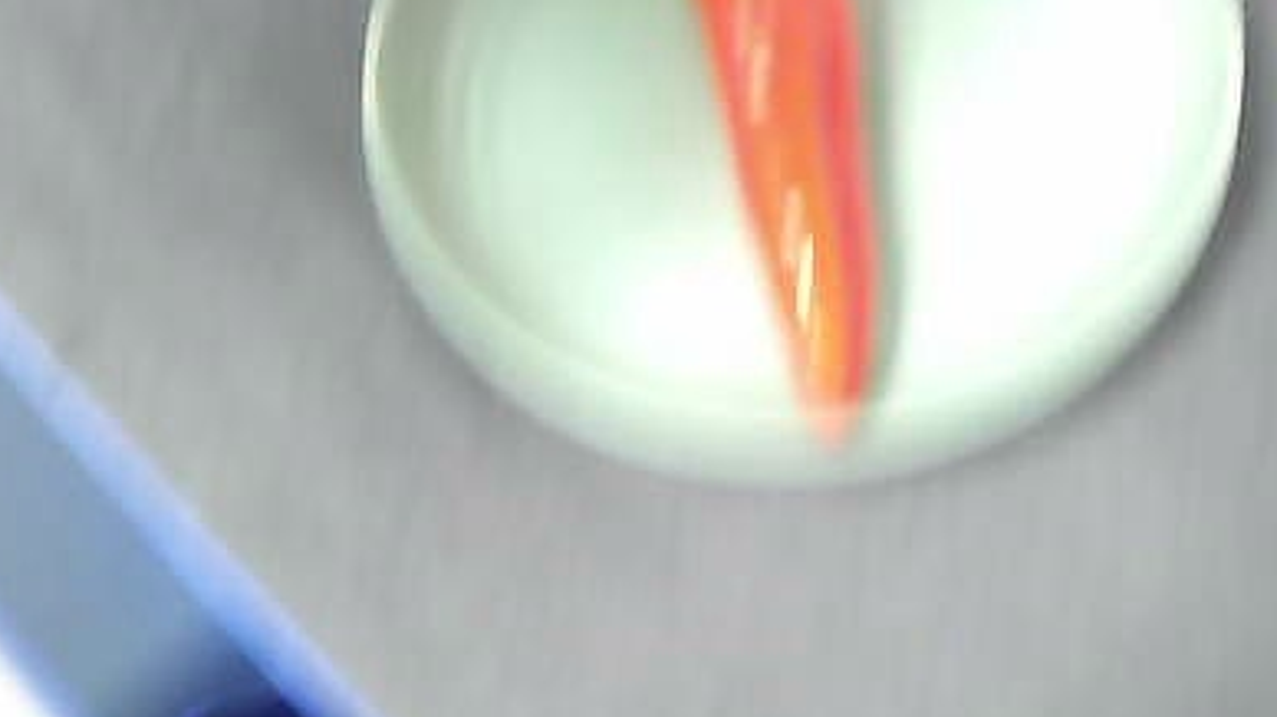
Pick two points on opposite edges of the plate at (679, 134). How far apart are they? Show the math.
Actual size ≈ 19.6 cm
Edge pixels: (366, 134), (1235, 134)
Size in the image = 1235 - 366 = 869 px
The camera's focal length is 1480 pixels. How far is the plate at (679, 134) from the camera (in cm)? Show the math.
Distance = focal length * actual size / size in the image = 1480 * 19.6 / 869 = 33.4 cm
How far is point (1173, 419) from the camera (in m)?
0.332
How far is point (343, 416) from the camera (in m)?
0.349
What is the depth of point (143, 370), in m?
0.355
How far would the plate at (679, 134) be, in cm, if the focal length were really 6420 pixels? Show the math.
Distance = focal length * actual size / size in the image = 6420 * 19.6 / 869 = 144.8 cm
